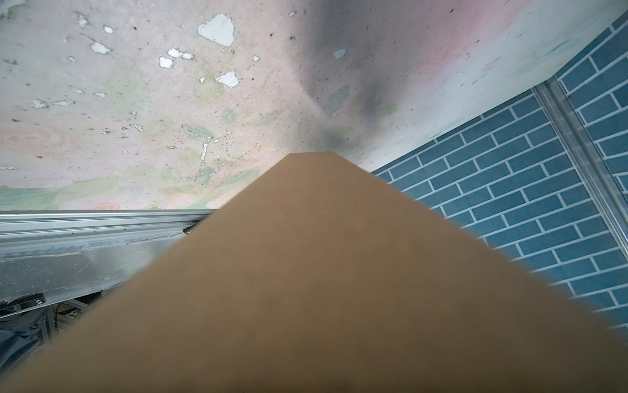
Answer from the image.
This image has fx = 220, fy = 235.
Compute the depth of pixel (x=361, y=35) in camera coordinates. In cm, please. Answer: about 17.8 cm
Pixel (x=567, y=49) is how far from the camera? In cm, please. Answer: about 39.9 cm
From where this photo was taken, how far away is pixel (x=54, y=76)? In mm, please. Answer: about 119 mm
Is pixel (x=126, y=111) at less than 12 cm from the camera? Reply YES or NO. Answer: NO
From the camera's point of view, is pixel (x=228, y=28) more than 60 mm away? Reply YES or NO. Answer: YES
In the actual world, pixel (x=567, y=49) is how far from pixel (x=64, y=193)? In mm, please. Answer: about 769 mm
